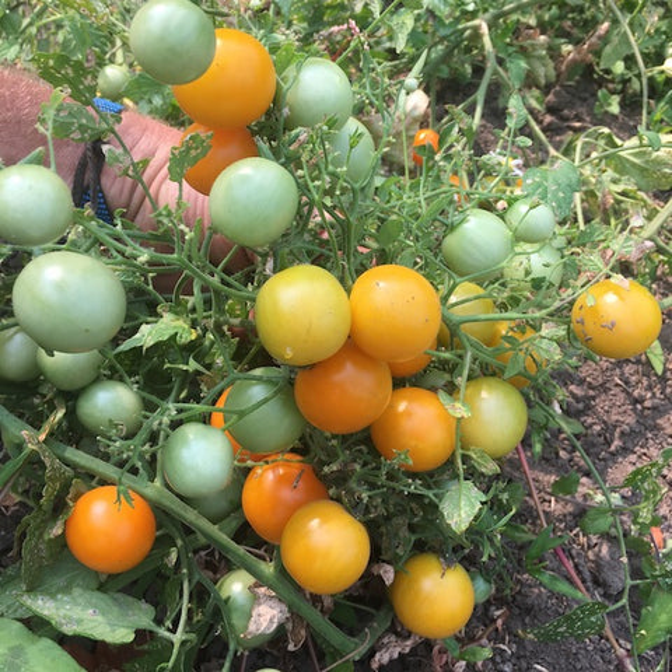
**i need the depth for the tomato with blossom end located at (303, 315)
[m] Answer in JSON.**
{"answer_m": 0.292}

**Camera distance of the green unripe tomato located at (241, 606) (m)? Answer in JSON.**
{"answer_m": 0.373}

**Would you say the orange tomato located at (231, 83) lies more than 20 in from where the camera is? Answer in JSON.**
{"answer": false}

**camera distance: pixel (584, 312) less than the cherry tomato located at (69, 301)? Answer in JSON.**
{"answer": false}

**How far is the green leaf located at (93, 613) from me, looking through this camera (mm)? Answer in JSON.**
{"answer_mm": 354}

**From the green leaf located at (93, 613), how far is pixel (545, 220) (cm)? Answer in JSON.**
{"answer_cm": 19.8}

